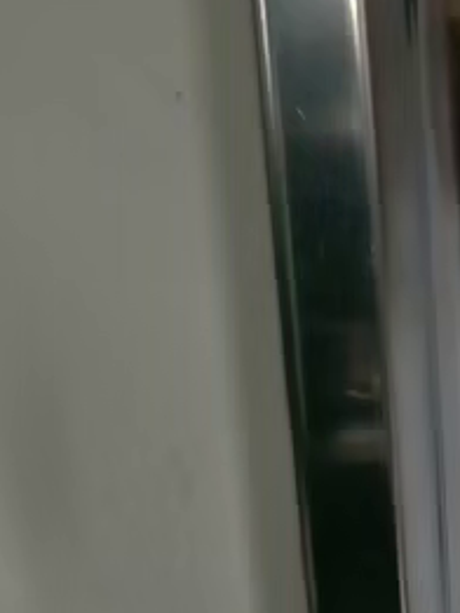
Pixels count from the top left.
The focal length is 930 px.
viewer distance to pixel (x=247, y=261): 12.6 cm
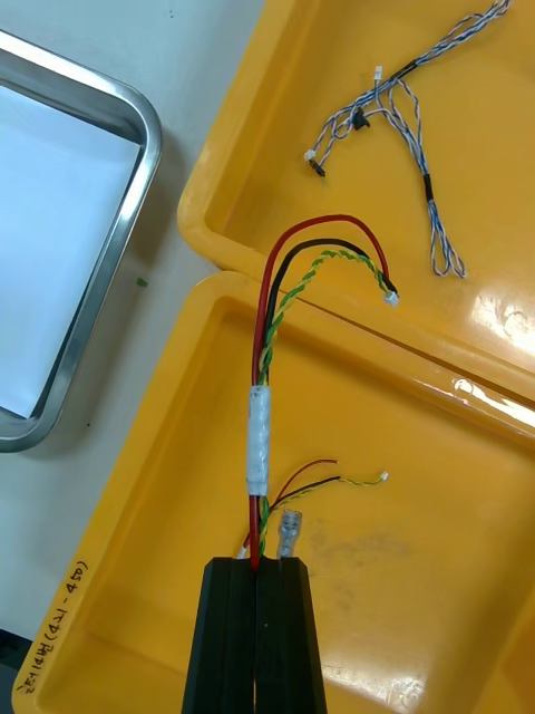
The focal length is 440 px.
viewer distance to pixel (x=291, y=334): 31.1 cm
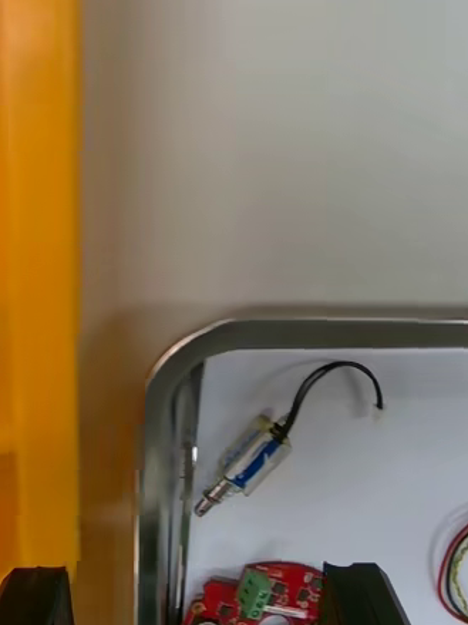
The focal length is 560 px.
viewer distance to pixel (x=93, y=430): 22.7 cm
